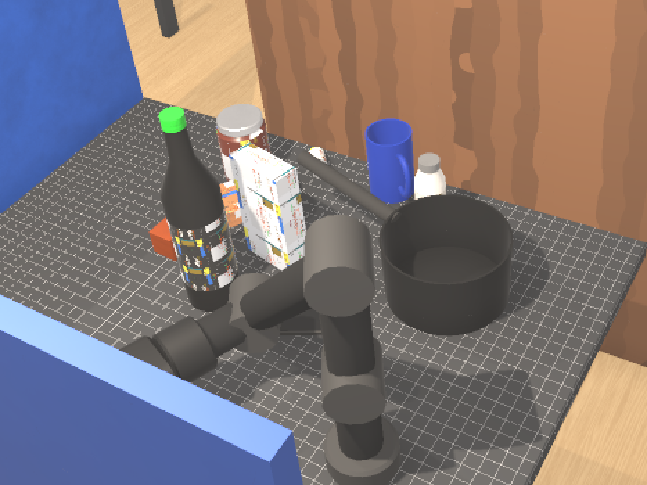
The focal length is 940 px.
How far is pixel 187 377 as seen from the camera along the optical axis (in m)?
1.08

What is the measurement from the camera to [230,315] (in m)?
1.11

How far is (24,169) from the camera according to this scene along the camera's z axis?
153.0cm

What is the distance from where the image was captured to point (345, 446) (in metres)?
1.04

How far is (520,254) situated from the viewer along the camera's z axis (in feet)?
4.29

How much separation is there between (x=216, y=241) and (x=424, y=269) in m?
0.29

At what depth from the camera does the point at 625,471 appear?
1781mm

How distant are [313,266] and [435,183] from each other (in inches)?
19.34

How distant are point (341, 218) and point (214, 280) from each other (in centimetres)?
40.6

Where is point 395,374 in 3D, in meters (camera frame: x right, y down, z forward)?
(0.089, 0.162, 1.176)

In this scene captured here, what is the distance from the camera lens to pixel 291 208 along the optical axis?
1251 mm

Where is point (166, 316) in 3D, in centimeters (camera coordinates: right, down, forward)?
(-21.3, 10.1, 128.9)

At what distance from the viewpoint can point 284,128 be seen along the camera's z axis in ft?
6.83

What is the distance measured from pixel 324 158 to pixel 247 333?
44.8cm

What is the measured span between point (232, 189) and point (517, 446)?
0.59 meters

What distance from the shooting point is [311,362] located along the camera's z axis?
120.4 centimetres

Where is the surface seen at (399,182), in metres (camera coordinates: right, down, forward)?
(0.112, -0.089, 1.389)
